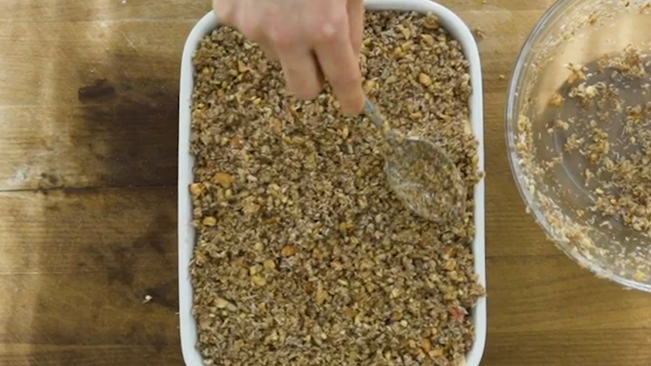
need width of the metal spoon I'd estimate 0.044 meters.
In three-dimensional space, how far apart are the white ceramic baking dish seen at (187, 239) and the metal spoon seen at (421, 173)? About 0.169 meters, straight-line.
